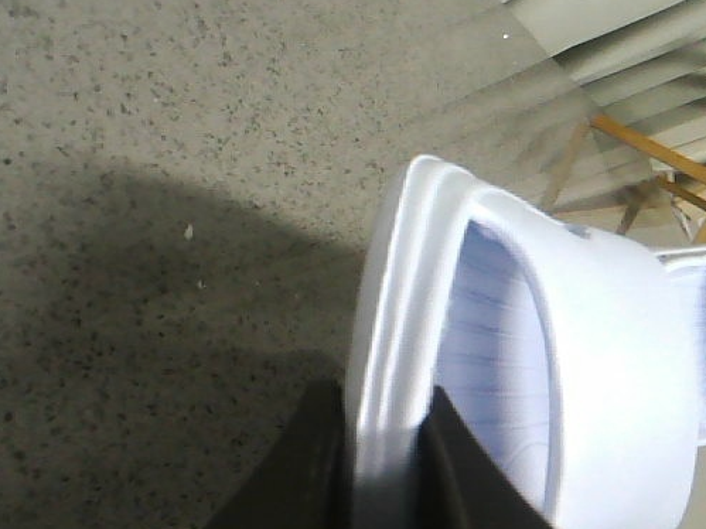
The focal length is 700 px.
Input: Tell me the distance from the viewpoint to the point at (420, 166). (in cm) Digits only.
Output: 12.9
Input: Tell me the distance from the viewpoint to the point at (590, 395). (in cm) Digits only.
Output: 14.1
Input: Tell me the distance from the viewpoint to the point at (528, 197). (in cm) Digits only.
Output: 58.5
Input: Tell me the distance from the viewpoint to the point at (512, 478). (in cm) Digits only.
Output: 14.8
